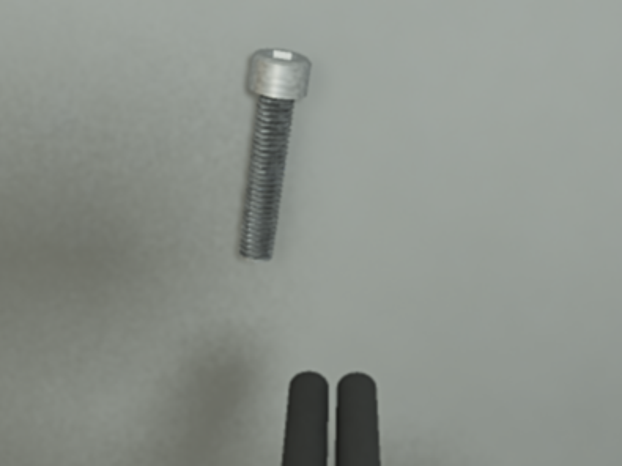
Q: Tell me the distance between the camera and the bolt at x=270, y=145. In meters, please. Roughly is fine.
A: The depth is 0.26 m.
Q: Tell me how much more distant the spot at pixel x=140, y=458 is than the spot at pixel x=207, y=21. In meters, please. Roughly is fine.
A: It's 0.05 m deeper.
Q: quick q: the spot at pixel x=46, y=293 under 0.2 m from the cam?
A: no
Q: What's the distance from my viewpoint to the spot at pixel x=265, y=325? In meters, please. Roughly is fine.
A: 0.30 m or so.
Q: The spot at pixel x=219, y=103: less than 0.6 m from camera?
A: yes
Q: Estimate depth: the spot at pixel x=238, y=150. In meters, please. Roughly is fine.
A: Roughly 0.28 m from the viewpoint.
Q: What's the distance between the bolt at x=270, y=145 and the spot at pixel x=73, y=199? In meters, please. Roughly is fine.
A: I get 0.06 m.
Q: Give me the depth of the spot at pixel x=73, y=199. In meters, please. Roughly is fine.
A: Estimated at 0.28 m.
